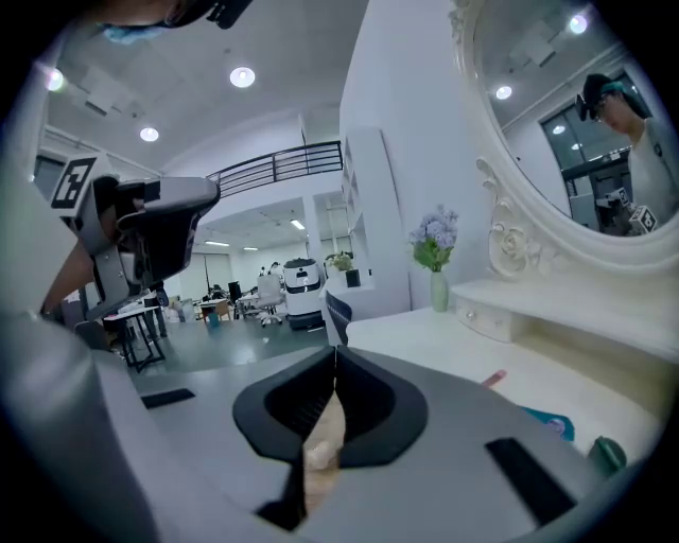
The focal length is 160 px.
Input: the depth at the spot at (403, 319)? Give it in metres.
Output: It's 0.459 metres away.
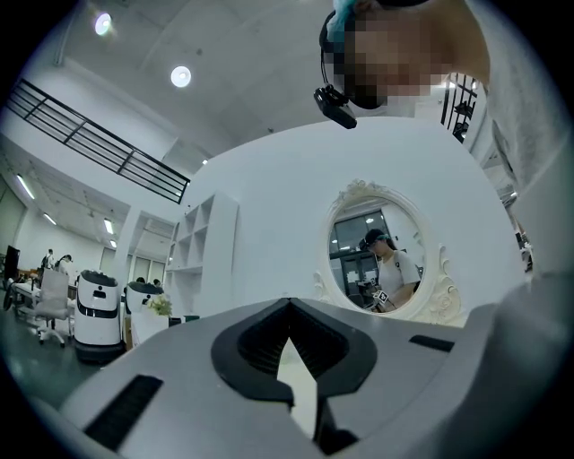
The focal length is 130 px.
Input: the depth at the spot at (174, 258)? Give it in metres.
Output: It's 1.157 metres away.
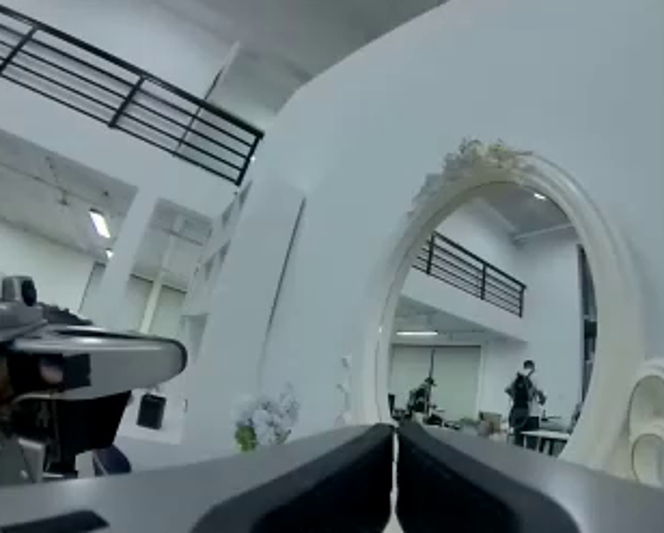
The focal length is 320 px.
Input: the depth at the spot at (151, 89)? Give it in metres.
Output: It's 3.166 metres away.
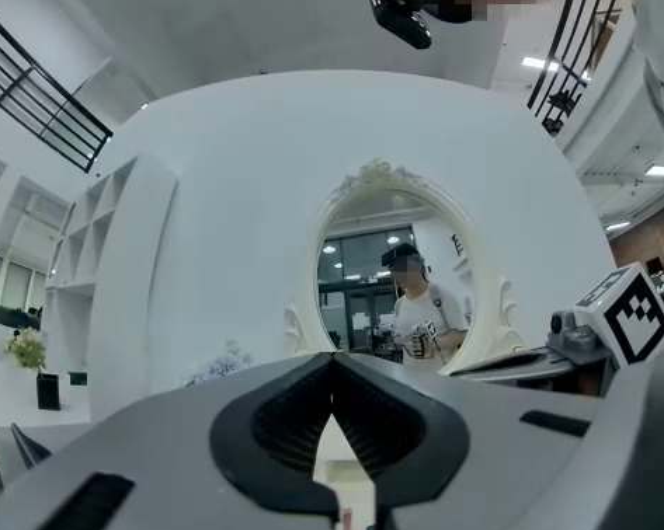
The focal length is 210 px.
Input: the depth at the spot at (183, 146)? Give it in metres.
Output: It's 1.044 metres away.
